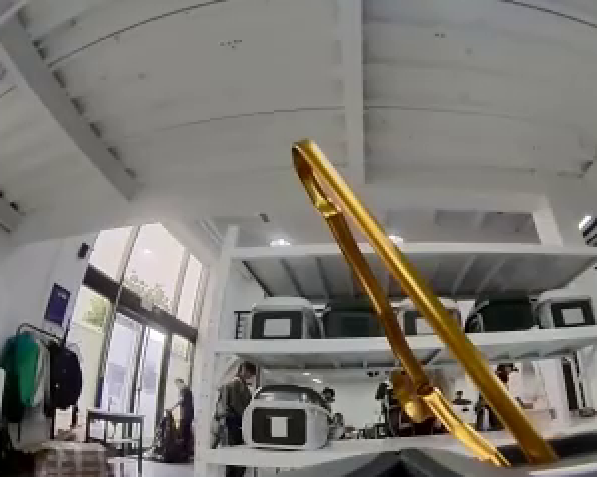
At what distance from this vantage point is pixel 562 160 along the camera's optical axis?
5.886 ft

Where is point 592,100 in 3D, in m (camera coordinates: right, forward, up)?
(1.757, 1.343, 1.032)

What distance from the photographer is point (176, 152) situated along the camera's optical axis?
7.598 ft

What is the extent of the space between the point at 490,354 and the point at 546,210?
143.4 centimetres

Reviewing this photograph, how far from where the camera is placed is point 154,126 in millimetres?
2125

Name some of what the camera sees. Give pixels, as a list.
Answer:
- hanger (410,330)

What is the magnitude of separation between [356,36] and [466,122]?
0.948m

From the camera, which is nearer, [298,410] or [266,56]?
[298,410]

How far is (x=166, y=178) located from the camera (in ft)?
8.380

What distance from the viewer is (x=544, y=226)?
183.2 cm

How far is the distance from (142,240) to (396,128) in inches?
181.77

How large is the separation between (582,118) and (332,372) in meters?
2.360

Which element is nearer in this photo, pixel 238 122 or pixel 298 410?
pixel 298 410

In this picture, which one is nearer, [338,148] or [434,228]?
[338,148]

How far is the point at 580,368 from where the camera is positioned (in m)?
1.162

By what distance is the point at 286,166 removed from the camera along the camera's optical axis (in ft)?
7.714

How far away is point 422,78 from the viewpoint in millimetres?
1615

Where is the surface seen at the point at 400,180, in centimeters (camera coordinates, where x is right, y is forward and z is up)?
(71.2, 212.6, 43.9)
